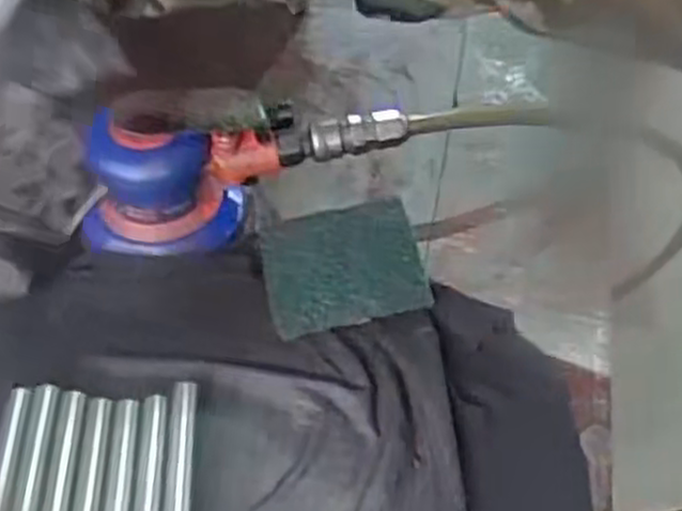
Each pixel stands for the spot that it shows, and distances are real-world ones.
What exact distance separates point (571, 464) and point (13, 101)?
357 mm

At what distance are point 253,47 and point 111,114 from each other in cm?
17.9

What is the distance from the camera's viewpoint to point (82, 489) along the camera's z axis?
15.79 inches

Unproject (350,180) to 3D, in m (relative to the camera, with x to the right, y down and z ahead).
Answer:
(0.006, -0.047, 0.516)

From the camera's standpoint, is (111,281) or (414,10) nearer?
(414,10)

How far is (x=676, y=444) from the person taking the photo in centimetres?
120.8

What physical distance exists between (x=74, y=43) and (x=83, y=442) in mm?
219

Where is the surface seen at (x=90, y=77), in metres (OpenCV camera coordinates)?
(-0.144, -0.103, 0.465)

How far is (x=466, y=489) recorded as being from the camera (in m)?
0.394

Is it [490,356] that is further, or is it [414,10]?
[490,356]

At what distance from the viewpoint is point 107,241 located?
1.524 ft

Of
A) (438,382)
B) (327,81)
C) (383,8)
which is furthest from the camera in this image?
(327,81)

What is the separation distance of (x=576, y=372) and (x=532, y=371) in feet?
0.075

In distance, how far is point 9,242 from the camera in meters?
0.467

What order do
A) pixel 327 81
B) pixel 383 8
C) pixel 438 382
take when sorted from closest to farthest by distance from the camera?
pixel 383 8 < pixel 438 382 < pixel 327 81

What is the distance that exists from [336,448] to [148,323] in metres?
0.124

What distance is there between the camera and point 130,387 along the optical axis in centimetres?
43.2

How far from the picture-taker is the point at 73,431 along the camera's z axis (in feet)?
1.348

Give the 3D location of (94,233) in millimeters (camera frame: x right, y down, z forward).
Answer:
(-143, -13, 469)

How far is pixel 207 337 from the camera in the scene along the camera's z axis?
0.449 m

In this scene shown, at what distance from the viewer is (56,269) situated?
18.32 inches

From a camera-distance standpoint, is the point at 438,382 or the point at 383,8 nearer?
the point at 383,8

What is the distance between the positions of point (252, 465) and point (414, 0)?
0.235 m
